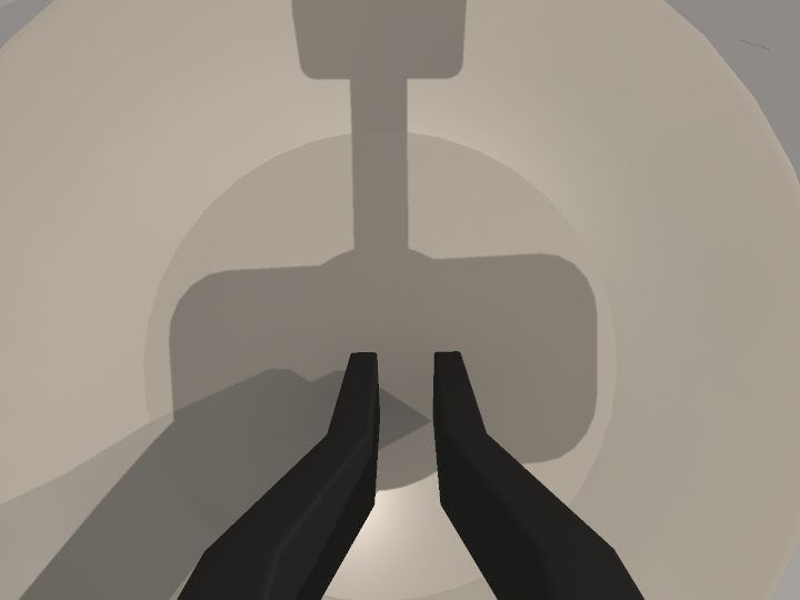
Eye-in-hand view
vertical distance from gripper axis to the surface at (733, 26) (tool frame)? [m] Up 0.086 meters
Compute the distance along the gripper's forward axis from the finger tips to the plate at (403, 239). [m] 0.023 meters
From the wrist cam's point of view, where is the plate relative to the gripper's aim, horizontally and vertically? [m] Left 0.001 meters; up 0.033 meters
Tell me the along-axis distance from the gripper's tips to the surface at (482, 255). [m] 0.023 meters
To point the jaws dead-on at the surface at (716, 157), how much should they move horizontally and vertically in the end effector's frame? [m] Right 0.081 meters; up 0.055 meters
